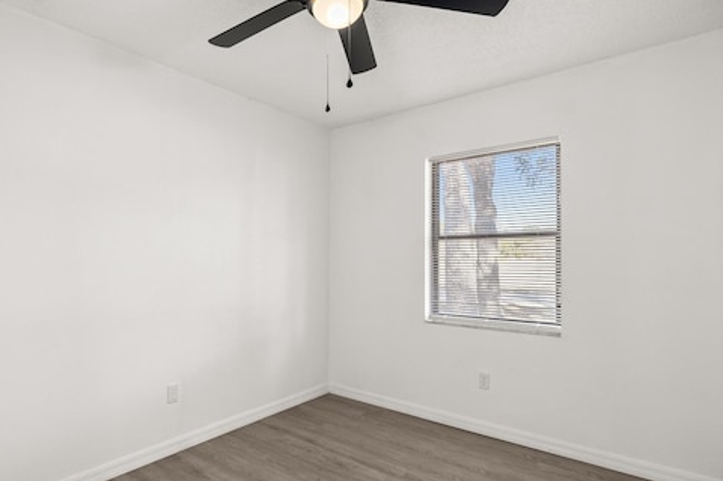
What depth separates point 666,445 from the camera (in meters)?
2.77

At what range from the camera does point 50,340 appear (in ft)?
7.25

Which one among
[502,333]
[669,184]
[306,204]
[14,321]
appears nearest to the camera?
[14,321]

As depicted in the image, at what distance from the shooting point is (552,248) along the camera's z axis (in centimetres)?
329

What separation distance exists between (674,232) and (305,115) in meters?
2.86

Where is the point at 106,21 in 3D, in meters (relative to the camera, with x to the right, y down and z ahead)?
(-1.43, -1.22, 2.32)

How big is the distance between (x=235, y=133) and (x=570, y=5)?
7.60ft

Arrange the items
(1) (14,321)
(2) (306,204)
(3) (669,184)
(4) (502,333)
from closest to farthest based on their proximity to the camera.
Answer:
(1) (14,321), (3) (669,184), (4) (502,333), (2) (306,204)

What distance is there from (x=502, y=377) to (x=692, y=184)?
5.60ft

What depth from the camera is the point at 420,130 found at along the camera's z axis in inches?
149

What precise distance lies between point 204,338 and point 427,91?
8.28ft

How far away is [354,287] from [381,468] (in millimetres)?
1721

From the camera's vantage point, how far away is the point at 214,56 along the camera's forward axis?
2.78 m

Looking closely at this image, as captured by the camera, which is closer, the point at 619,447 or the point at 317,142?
the point at 619,447

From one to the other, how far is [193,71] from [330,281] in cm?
225

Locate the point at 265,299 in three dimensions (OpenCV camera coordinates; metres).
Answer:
(-0.83, 0.50, 3.61)

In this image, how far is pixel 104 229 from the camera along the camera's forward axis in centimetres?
249

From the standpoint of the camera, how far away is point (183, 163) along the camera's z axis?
2972 mm

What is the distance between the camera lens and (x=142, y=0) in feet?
7.05

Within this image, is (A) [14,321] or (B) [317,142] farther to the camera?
(B) [317,142]

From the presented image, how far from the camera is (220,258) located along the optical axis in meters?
3.23

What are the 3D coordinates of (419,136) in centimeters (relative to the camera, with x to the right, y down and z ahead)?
(47, -88, 380)

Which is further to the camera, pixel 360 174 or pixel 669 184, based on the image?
pixel 360 174
